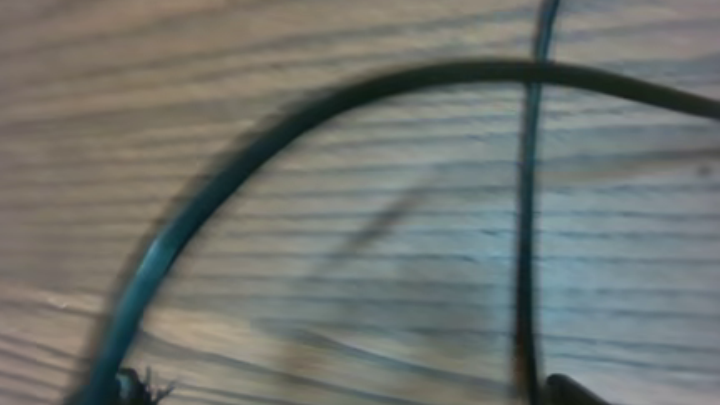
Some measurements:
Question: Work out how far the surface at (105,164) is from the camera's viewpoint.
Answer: 19.6cm

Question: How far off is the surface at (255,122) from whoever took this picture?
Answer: 19.1cm

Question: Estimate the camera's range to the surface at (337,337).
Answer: 16.9cm

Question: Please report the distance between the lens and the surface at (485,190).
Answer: 17.2cm

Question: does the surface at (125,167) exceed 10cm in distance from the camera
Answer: yes

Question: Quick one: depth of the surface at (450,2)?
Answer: 18.9cm

